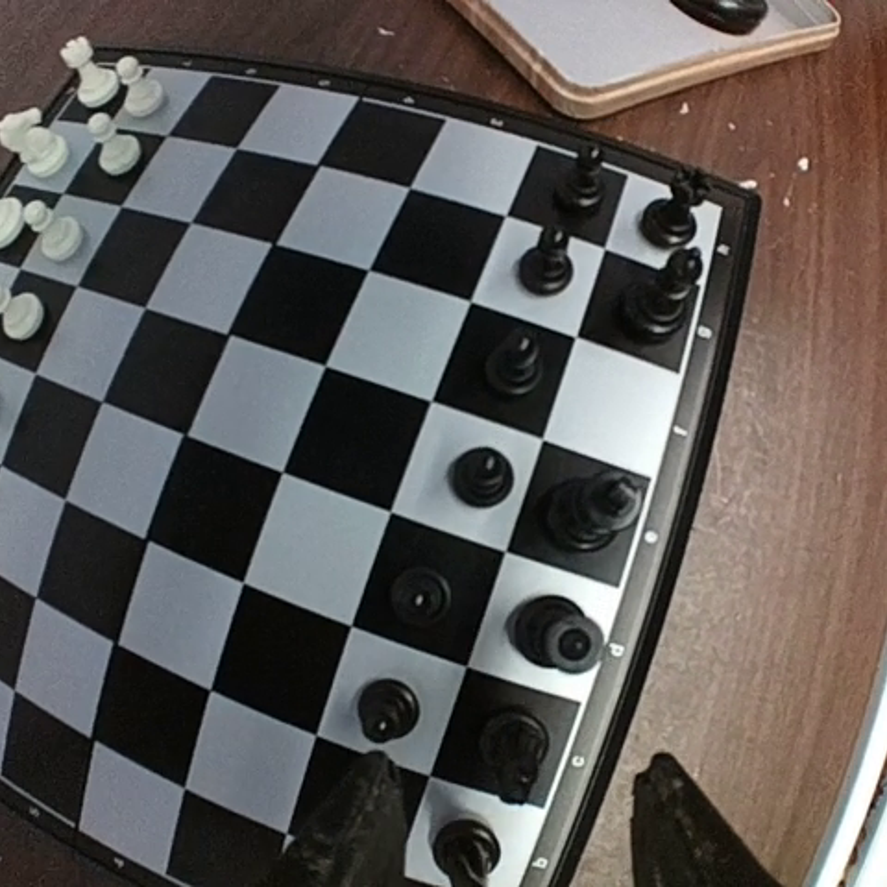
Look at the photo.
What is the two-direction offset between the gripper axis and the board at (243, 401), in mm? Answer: 77mm left; 35mm up
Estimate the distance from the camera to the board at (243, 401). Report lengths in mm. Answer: around 162mm
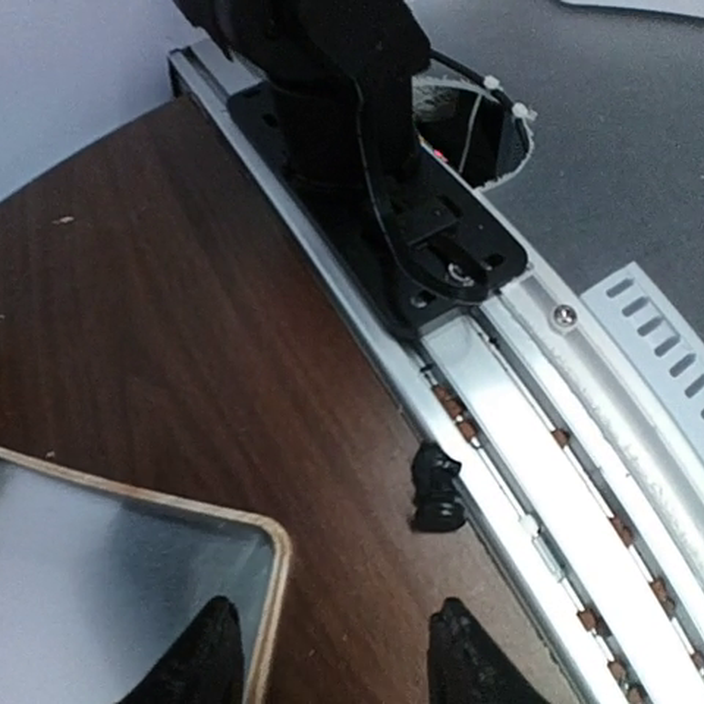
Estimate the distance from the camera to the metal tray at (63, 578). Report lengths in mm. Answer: around 171mm
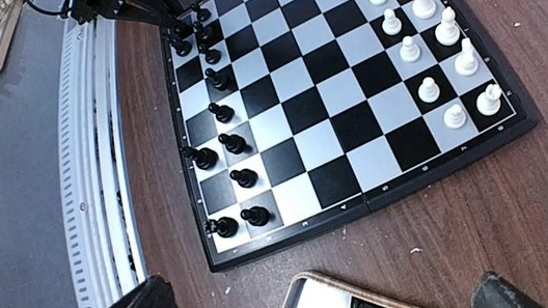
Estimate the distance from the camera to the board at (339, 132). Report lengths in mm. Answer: around 268mm
